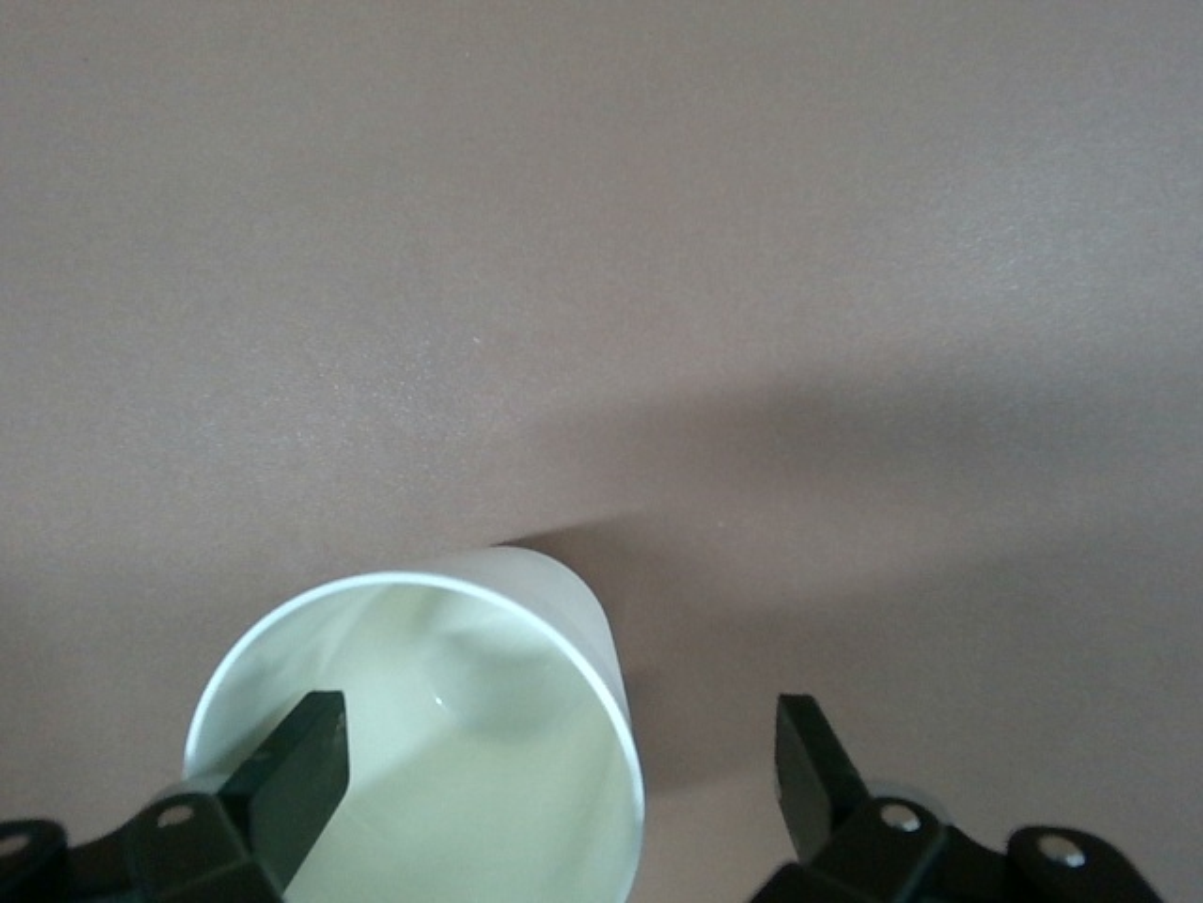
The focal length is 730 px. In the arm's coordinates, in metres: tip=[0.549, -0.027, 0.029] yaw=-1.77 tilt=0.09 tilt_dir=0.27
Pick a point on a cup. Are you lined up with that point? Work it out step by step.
Cup: at (423, 753)
Spot straight below the gripper: (574, 687)
Error right in the image ≈ -0.036 m
Error up in the image ≈ -0.011 m
Image right, in the arm's axes = (cos(yaw), sin(yaw)) = (cos(-1.77), sin(-1.77)) = (-0.198, -0.980)
Image up, in the arm's axes = (-sin(yaw), cos(yaw)) = (0.980, -0.198)
Move = error right × image right + error up × image up = -0.036 × (-0.198, -0.980) + (-0.011) × (0.980, -0.198) = (-0.004, 0.037) m
Target = tip + move = (0.549, -0.027) + (-0.004, 0.037) = (0.545, 0.010) m
Distance to move = √((-0.004)² + 0.037²) = 0.037 m
Lined up (within 0.02 m)? 0.037 ≥ 0.02, so no
